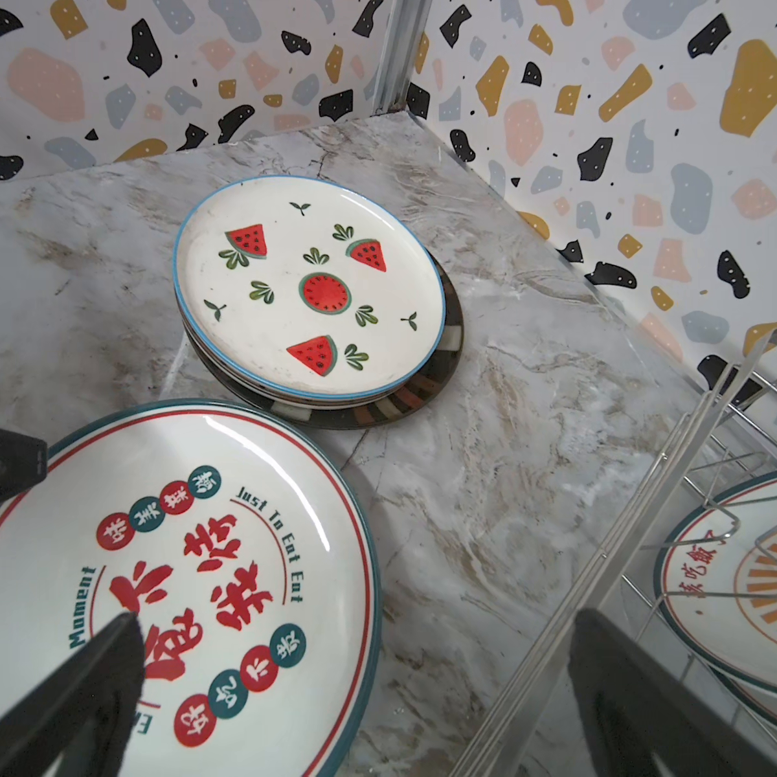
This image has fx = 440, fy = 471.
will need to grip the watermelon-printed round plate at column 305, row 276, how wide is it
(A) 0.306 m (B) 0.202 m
(B)
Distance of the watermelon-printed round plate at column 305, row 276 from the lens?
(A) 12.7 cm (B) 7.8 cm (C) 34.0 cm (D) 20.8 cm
(C)
